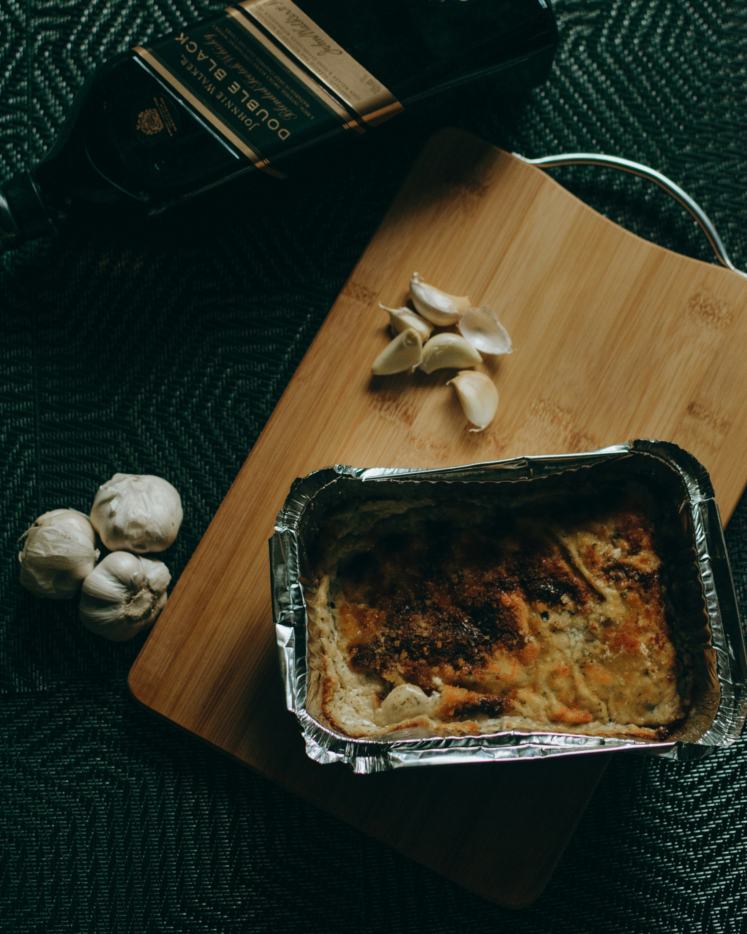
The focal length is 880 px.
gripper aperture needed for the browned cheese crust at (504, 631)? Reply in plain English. Around 96 mm across.
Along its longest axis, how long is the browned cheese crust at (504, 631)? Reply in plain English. Probably 165 mm.
